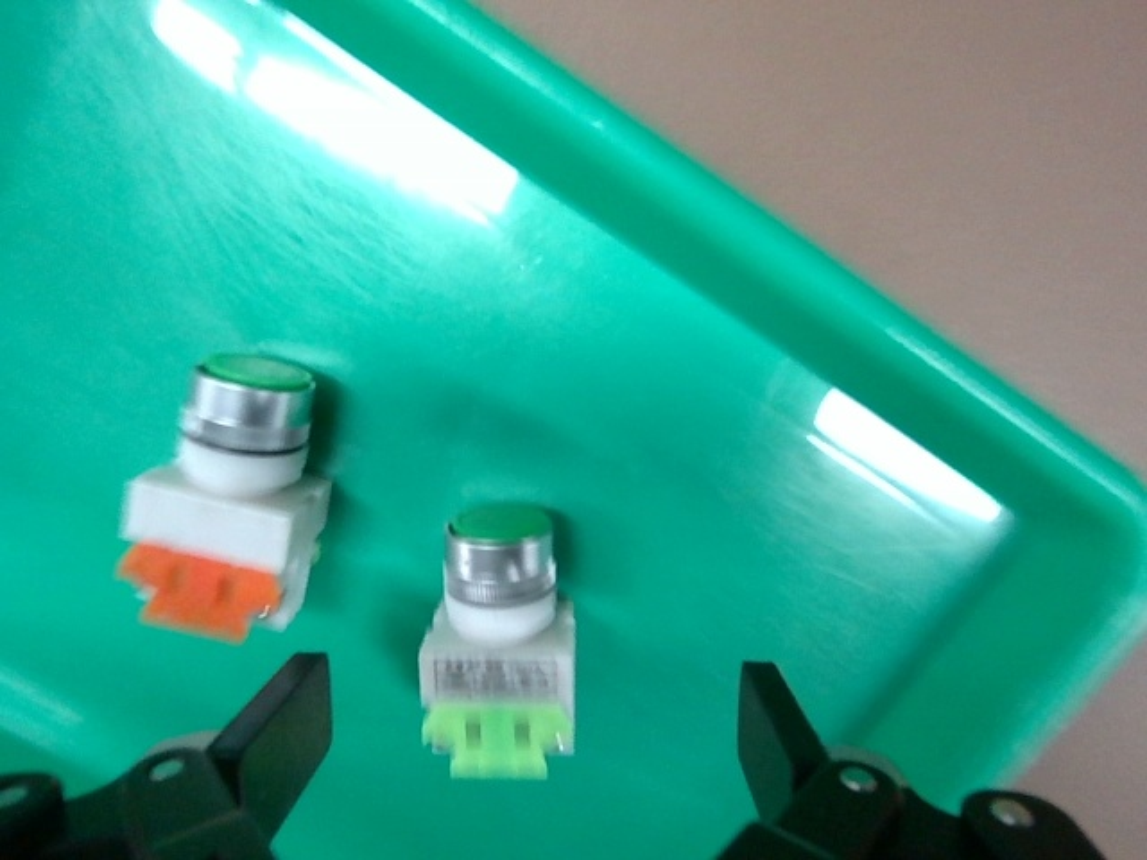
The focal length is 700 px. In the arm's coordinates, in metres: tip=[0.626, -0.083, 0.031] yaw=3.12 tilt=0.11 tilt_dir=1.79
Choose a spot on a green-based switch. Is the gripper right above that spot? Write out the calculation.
Green-based switch: at (497, 647)
Where the gripper would land: (535, 694)
Offset right in the picture ≈ -0.008 m
Offset up in the picture ≈ 0.012 m
Picture right, in the arm's axes = (cos(yaw), sin(yaw)) = (cos(3.12), sin(3.12)) = (-1.000, 0.022)
Picture up, in the arm's axes = (-sin(yaw), cos(yaw)) = (-0.022, -1.000)
Move = offset right × picture right + offset up × picture up = -0.008 × (-1.000, 0.022) + 0.012 × (-0.022, -1.000) = (0.008, -0.012) m
Goal = tip + move = (0.626, -0.083) + (0.008, -0.012) = (0.634, -0.095) m
Distance to move = √(0.008² + (-0.012)²) = 0.014 m
Lined up (within 0.02 m)? 0.014 < 0.02, so yes
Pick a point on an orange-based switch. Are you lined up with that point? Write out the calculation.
Orange-based switch: at (224, 500)
Where the gripper would land: (535, 694)
Offset right in the picture ≈ -0.068 m
Offset up in the picture ≈ 0.051 m
Picture right, in the arm's axes = (cos(yaw), sin(yaw)) = (cos(3.12), sin(3.12)) = (-1.000, 0.022)
Picture up, in the arm's axes = (-sin(yaw), cos(yaw)) = (-0.022, -1.000)
Move = offset right × picture right + offset up × picture up = -0.068 × (-1.000, 0.022) + 0.051 × (-0.022, -1.000) = (0.067, -0.052) m
Goal = tip + move = (0.626, -0.083) + (0.067, -0.052) = (0.693, -0.135) m
Distance to move = √(0.067² + (-0.052)²) = 0.085 m
Lined up (within 0.02 m)? 0.085 ≥ 0.02, so no
